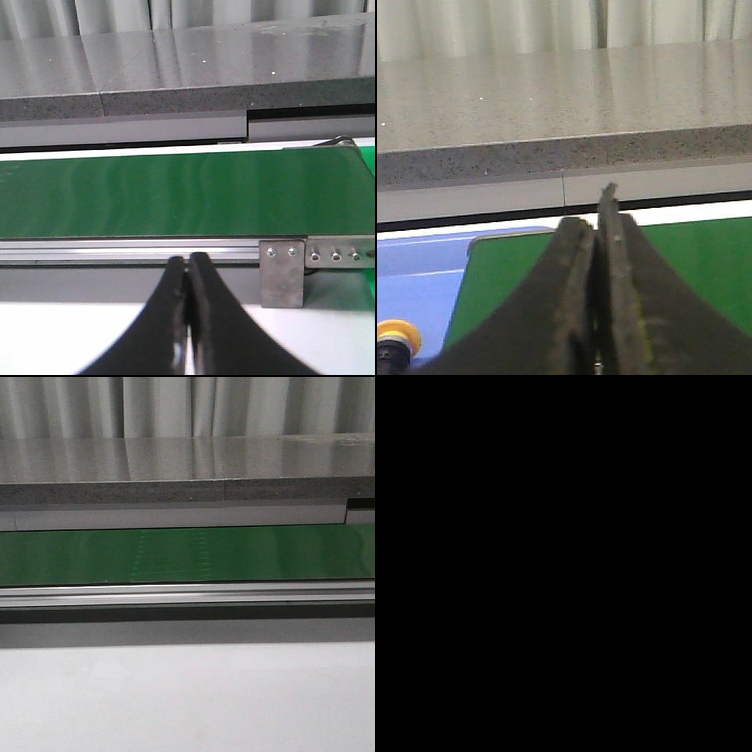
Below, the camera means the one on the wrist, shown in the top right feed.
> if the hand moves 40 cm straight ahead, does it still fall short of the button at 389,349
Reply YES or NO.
NO.
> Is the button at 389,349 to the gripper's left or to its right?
Left.
